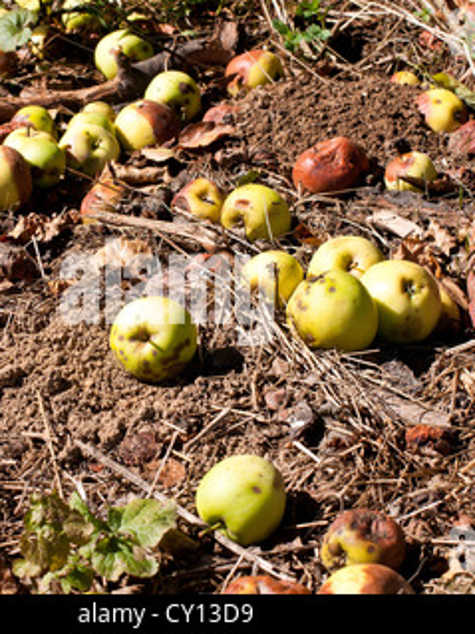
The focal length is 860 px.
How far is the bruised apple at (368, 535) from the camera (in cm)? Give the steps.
Edge pixels: (321, 539), (405, 539)
Actual span ≈ 26.1 cm
Apparent span = 405 - 321 = 84 px
Depth = focal length × actual span / apparent span = 860 × 26.1 / 84 = 267.2 cm
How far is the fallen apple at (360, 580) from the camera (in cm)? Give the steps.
Edge pixels: (317, 591), (414, 591)
Actual span ≈ 28.0 cm
Apparent span = 414 - 317 = 97 px
Depth = focal length × actual span / apparent span = 860 × 28.0 / 97 = 248.2 cm
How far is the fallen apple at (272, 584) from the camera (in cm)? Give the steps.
Edge pixels: (222, 590), (310, 590)
Actual span ≈ 25.8 cm
Apparent span = 310 - 222 = 88 px
Depth = focal length × actual span / apparent span = 860 × 25.8 / 88 = 252.1 cm
